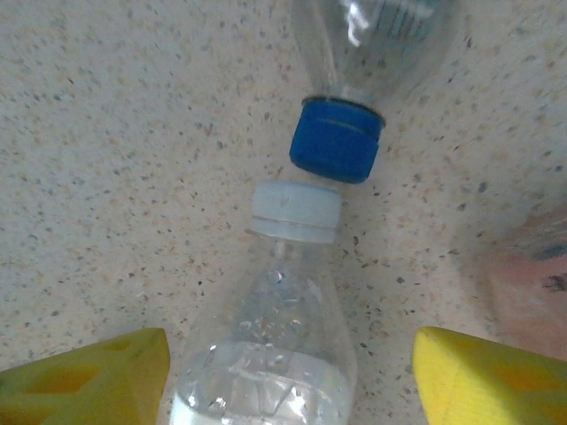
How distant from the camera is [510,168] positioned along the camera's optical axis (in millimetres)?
143

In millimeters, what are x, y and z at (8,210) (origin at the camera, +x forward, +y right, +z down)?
(186, -150, -3)

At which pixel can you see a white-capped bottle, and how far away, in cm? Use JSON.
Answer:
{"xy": [270, 332], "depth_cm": 11.1}

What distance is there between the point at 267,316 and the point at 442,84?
0.121 m

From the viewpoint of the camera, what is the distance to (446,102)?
5.80 inches

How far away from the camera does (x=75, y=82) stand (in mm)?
179

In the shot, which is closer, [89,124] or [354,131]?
[354,131]

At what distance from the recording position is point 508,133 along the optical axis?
143mm

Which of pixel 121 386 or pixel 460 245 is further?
pixel 460 245

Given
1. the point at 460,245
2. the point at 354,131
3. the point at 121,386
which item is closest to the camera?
the point at 121,386

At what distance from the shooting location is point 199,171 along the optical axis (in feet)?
0.548

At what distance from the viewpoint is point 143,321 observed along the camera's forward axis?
0.172 meters

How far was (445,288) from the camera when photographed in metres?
0.148

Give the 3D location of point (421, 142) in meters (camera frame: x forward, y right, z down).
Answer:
(0.149, 0.059, -0.032)

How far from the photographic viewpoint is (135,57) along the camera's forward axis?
0.567 ft

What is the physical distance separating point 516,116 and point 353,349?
121 millimetres

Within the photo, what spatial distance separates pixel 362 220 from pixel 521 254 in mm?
60

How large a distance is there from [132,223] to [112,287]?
34 millimetres
